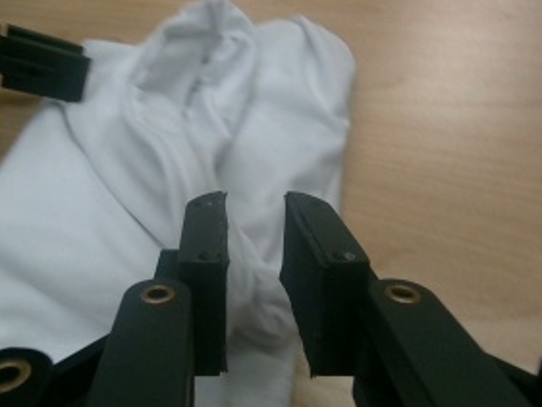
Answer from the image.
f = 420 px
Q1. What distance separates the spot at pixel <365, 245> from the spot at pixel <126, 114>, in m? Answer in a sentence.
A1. The Euclidean distance from the spot at pixel <365, 245> to the spot at pixel <126, 114> measures 0.117 m.

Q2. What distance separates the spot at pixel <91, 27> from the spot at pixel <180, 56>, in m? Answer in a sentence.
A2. The Euclidean distance from the spot at pixel <91, 27> to the spot at pixel <180, 56> measures 0.095 m.

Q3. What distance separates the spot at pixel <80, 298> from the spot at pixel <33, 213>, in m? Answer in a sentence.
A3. The Euclidean distance from the spot at pixel <80, 298> to the spot at pixel <33, 213> measures 0.049 m.

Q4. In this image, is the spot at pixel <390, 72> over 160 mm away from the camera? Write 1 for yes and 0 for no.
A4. 1

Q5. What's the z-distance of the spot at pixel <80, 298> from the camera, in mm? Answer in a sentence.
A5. Looking through the camera, the spot at pixel <80, 298> is about 146 mm away.

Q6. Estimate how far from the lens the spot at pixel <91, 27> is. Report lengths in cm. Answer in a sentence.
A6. The spot at pixel <91, 27> appears at a camera distance of 25.6 cm.

